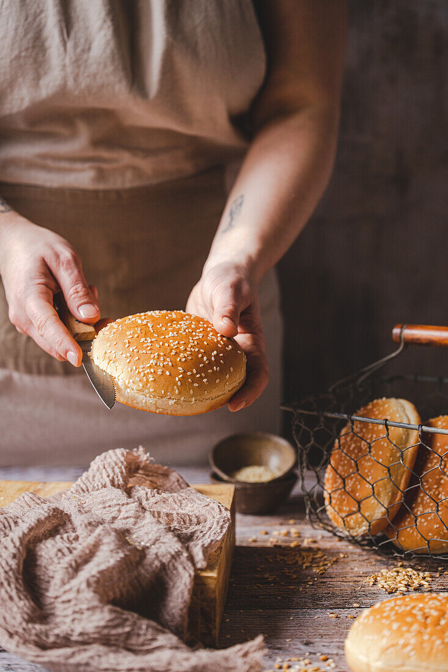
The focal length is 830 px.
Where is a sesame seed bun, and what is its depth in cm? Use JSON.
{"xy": [168, 363], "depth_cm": 58.2}
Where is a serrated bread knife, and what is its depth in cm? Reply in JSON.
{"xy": [85, 346], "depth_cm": 63.1}
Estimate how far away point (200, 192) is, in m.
0.805
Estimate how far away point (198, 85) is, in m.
0.720
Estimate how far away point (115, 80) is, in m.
0.686
